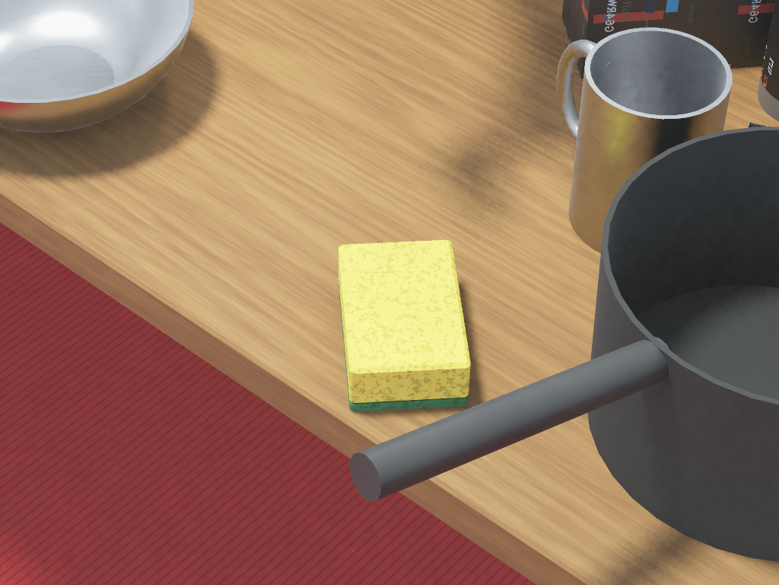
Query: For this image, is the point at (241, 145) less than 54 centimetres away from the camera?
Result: No
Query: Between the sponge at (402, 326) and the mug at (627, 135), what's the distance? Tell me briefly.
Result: ~16.1 centimetres
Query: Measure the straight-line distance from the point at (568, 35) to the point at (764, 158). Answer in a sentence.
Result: It's about 26.1 centimetres.
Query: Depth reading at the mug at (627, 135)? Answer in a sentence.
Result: The depth is 100.5 centimetres.
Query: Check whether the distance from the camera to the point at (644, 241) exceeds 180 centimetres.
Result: No
